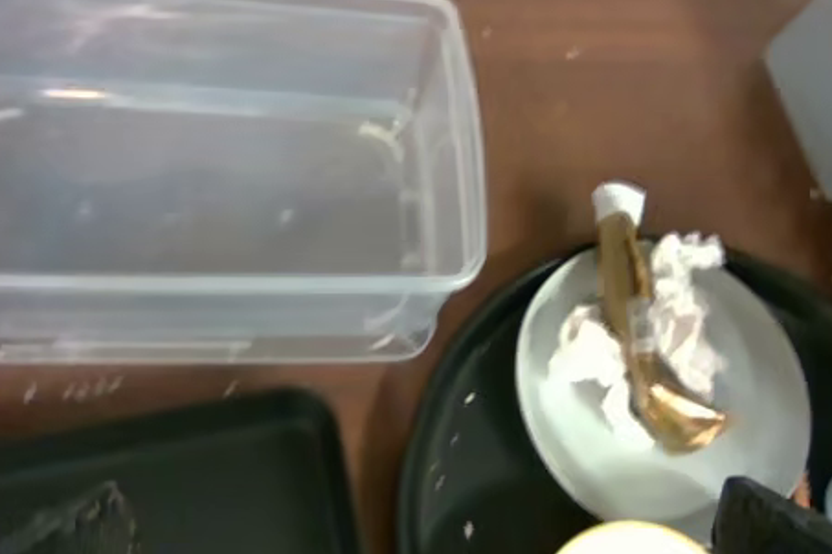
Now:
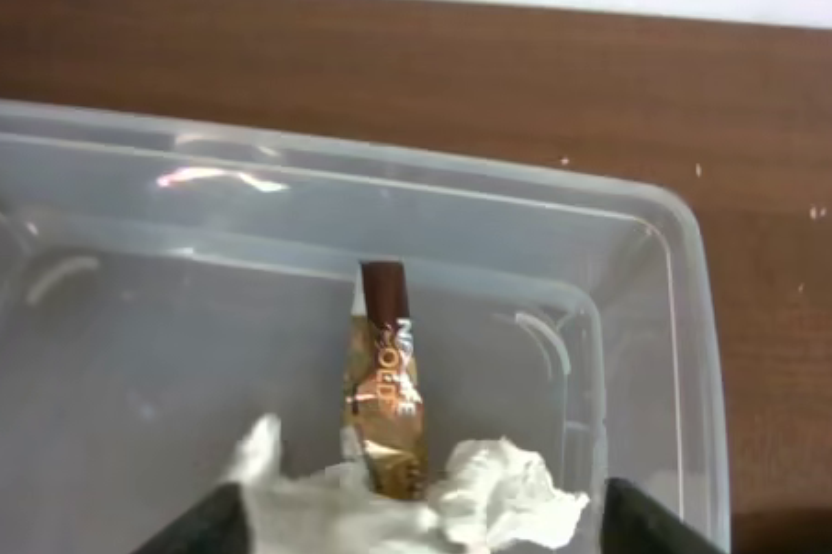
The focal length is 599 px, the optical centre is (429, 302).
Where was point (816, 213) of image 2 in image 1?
[571, 54]
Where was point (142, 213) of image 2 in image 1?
[54, 68]
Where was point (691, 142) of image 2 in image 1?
[480, 12]
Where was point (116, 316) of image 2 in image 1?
[42, 151]
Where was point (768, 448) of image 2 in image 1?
[545, 202]
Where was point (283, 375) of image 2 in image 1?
[187, 180]
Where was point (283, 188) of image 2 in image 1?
[171, 22]
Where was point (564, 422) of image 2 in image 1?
[401, 193]
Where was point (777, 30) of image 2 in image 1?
out of view
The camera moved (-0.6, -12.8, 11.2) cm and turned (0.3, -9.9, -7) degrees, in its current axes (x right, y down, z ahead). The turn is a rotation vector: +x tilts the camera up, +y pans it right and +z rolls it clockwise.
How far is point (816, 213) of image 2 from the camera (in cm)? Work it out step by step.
Match in image 1: (571, 54)
Lens distortion: small
Without the rotation = (571, 54) rotated by (-0.3, 9.9, 7) degrees = (717, 69)
Parallax in y = 69 − 213 = -144 px
Pixels from centre = 69 − 302 = -233 px
Depth = (focal length × move down − pixels from centre × move ahead) ÷ parallax = (599 × (-12.8) − (-233) × 11.2) ÷ (-144) = (-7667.2 − (-2609.6)) ÷ (-144) = -5057.6 ÷ (-144) = 35.1 cm
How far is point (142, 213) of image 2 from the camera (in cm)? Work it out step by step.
Match in image 1: (54, 68)
Lens distortion: small
Without the rotation = (54, 68) rotated by (-0.3, 9.9, 7) degrees = (213, 56)
Parallax in y = 56 − 213 = -157 px
Pixels from centre = 56 − 302 = -246 px
Depth = (focal length × move down − pixels from centre × move ahead) ÷ parallax = (599 × (-12.8) − (-246) × 11.2) ÷ (-157) = (-7667.2 − (-2755.2)) ÷ (-157) = -4912 ÷ (-157) = 31.3 cm
